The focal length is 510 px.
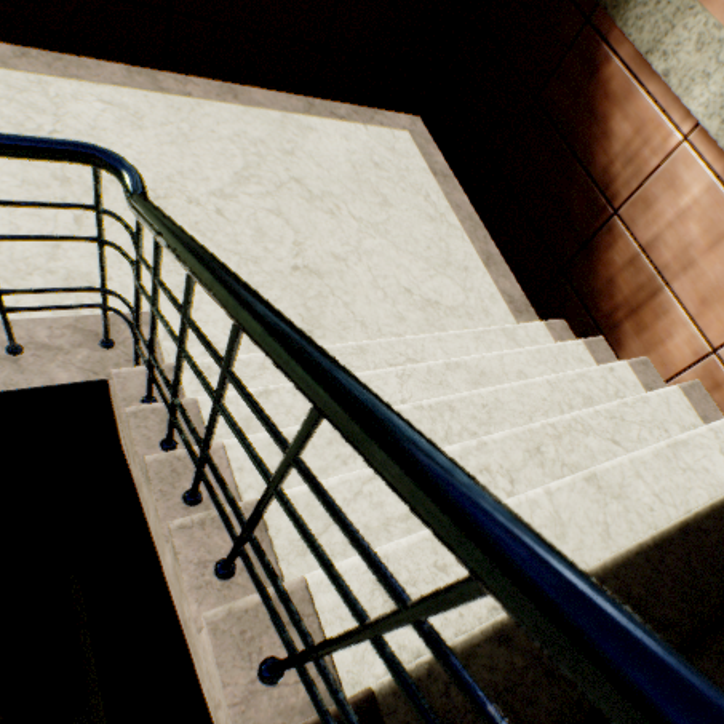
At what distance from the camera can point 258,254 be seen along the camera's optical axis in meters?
2.97

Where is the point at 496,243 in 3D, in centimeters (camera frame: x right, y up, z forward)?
(103, 89, 389)

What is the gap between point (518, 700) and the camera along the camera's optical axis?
3.41 feet

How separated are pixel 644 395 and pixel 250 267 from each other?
84.8 inches

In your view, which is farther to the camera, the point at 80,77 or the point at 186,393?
the point at 80,77

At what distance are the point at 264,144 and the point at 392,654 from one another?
3.49 metres

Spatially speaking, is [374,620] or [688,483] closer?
[374,620]

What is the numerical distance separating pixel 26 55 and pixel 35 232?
52.2 inches

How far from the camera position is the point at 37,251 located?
250 cm

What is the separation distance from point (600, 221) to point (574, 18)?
47.3 inches

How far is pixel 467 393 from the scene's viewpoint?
7.28 feet

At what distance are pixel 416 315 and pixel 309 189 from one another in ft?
3.60

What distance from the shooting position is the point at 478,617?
1297mm

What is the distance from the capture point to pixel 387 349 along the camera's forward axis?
2.68m

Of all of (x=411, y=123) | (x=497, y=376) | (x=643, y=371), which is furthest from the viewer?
(x=411, y=123)

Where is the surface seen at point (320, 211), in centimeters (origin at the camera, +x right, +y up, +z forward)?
(-24, 94, 337)

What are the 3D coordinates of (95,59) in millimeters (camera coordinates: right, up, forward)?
(-1565, 1780, 3379)

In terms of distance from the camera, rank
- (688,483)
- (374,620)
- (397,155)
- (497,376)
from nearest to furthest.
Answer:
(374,620) → (688,483) → (497,376) → (397,155)

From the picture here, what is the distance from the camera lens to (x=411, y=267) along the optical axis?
3.39 metres

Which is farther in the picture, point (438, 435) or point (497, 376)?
point (497, 376)

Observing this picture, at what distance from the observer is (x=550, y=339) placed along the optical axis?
322 cm

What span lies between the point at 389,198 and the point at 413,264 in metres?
0.60

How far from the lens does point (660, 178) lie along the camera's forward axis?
9.02 feet
